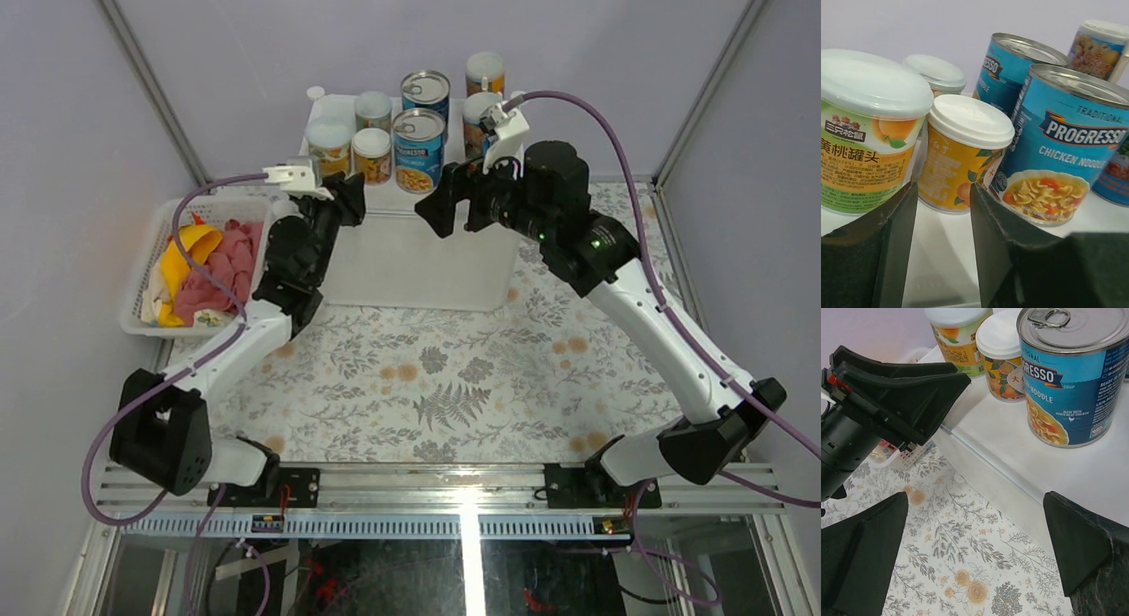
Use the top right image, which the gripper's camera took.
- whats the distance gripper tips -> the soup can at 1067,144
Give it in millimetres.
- About 92 millimetres from the soup can at 1067,144.
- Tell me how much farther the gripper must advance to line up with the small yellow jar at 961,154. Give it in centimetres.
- About 2.7 centimetres.
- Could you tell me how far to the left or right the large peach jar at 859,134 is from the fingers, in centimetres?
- Probably 4.5 centimetres to the left.
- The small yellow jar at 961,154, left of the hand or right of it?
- That's right.
